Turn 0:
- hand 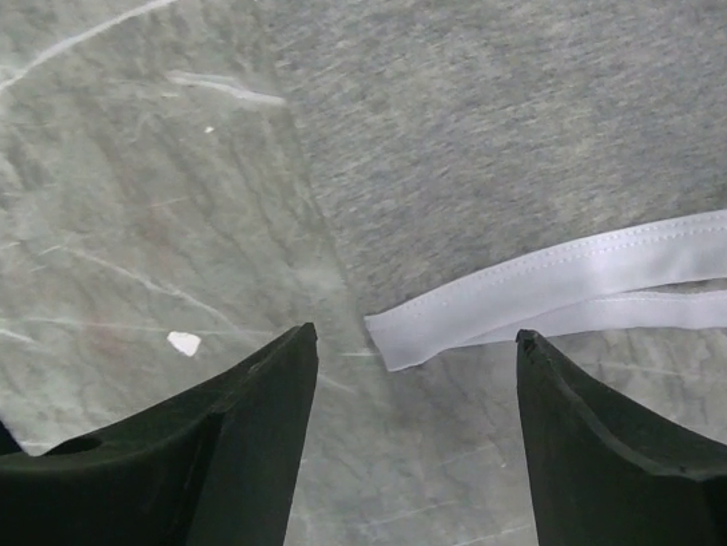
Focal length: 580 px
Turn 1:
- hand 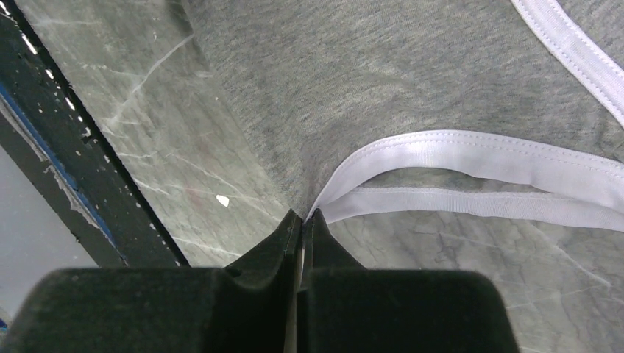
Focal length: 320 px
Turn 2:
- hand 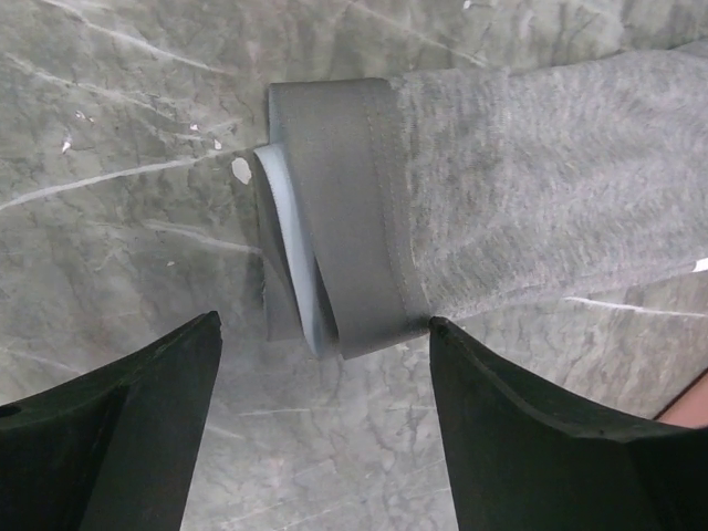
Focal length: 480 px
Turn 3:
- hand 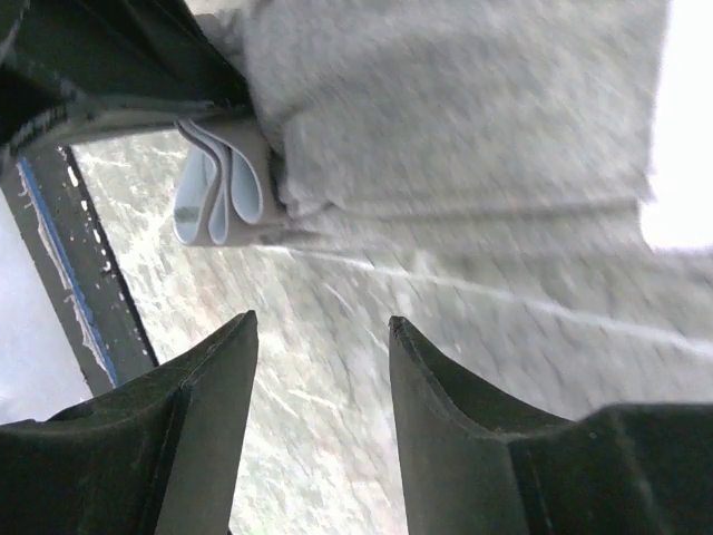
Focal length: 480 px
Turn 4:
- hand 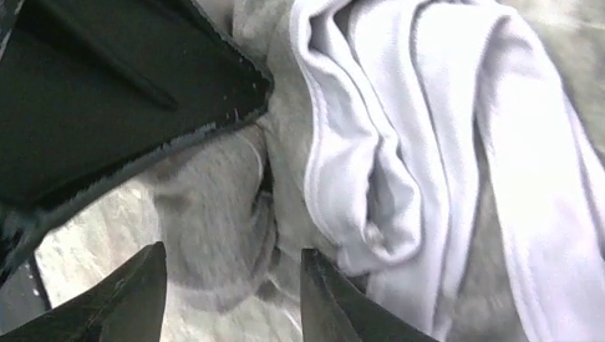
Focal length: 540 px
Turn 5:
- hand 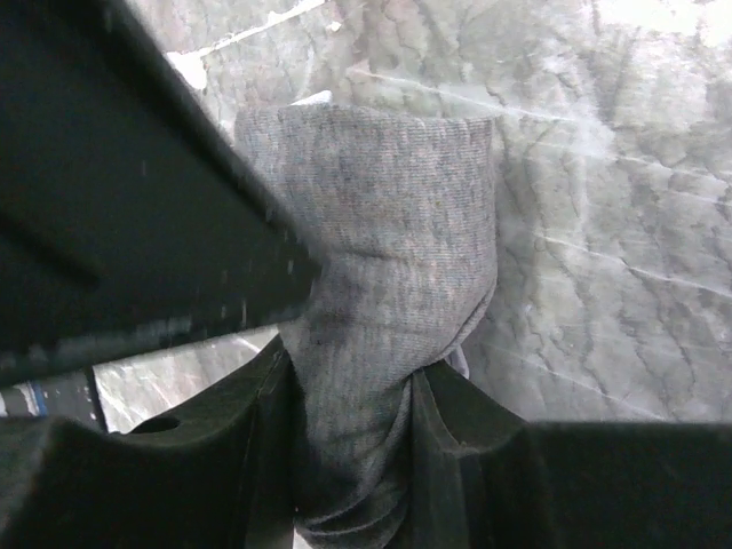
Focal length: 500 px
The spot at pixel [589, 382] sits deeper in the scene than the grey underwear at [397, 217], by 0.033 meters.
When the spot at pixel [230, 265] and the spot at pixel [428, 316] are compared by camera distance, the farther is the spot at pixel [428, 316].
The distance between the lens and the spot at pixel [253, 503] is 0.072 meters.
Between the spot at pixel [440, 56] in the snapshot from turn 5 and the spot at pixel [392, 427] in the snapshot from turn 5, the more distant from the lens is the spot at pixel [440, 56] in the snapshot from turn 5.
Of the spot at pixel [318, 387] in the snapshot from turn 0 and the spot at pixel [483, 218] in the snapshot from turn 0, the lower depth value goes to the spot at pixel [483, 218] in the snapshot from turn 0.
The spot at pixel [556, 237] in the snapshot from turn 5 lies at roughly 0.125 meters from the camera.
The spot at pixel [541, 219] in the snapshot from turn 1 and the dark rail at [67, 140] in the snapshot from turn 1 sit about 0.309 meters from each other.
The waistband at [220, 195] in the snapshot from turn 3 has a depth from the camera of 0.173 meters.
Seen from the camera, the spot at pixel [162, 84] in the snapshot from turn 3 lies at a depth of 0.143 meters.
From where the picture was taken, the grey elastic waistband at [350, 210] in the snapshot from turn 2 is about 0.132 meters away.
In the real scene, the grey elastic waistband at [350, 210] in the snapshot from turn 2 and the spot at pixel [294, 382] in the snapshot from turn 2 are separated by 0.095 meters, point to point.
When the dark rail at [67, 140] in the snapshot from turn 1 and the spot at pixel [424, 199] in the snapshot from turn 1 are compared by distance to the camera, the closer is the spot at pixel [424, 199] in the snapshot from turn 1.
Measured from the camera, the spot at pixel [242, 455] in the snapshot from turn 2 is 0.211 meters away.
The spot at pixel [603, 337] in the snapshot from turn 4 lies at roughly 0.125 meters from the camera.
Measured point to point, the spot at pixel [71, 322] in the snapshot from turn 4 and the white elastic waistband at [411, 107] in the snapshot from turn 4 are 0.082 meters apart.
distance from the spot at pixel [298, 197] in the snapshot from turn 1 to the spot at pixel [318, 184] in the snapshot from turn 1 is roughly 0.017 meters
